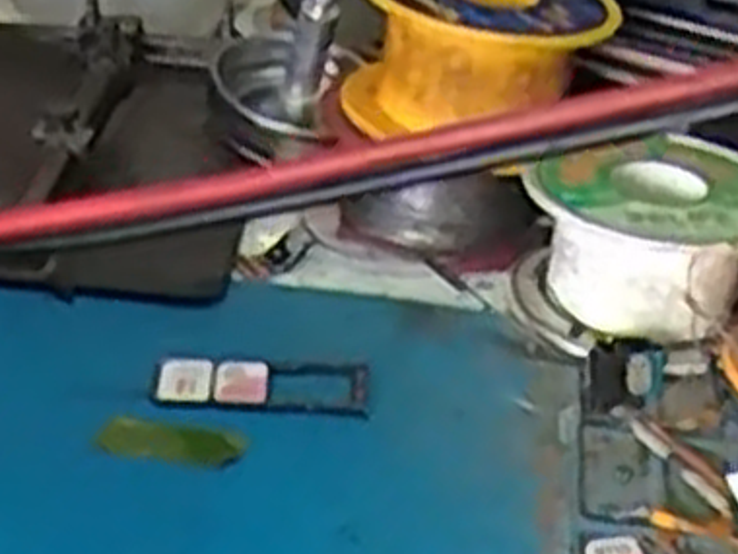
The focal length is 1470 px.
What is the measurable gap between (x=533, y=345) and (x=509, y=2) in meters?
0.074

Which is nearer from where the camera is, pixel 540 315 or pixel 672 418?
pixel 672 418

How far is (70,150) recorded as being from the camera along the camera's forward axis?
1.068 feet

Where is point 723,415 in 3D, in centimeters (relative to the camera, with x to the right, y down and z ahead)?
(6.6, 2.6, 27.0)

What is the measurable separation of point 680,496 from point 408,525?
0.158 ft

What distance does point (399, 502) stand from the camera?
0.242 m

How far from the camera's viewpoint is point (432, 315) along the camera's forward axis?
0.972 ft

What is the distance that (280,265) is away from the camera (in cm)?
31.3

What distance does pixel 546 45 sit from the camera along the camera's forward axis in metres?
0.290

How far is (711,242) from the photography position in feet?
0.886

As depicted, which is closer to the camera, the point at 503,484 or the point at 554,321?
the point at 503,484

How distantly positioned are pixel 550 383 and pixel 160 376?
0.071 meters

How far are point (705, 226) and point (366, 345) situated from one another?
0.069 meters

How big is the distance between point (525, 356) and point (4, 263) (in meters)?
0.102

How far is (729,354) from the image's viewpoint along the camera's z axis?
273 mm

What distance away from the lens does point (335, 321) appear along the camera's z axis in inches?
11.59

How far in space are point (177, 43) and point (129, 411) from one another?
155 mm

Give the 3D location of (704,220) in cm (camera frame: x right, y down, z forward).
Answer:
(6.5, -1.1, 28.0)

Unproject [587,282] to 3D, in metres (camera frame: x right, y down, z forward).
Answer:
(0.043, 0.001, 0.291)

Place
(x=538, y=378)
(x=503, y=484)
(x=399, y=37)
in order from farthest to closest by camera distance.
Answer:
(x=399, y=37) > (x=538, y=378) > (x=503, y=484)

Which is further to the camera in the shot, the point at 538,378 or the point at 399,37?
the point at 399,37

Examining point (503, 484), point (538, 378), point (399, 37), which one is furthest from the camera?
point (399, 37)

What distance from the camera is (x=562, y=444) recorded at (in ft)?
0.850
